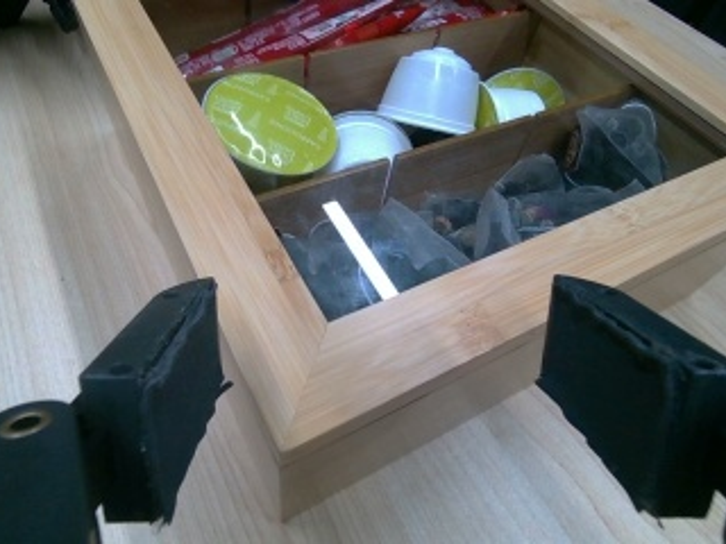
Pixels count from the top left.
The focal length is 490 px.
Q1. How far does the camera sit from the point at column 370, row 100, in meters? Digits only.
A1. 0.243

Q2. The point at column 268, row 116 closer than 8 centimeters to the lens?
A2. Nope.

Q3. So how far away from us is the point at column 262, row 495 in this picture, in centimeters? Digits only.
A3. 17.5

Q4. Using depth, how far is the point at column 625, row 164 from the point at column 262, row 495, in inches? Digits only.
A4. 7.5

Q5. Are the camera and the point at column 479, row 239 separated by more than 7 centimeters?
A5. Yep.

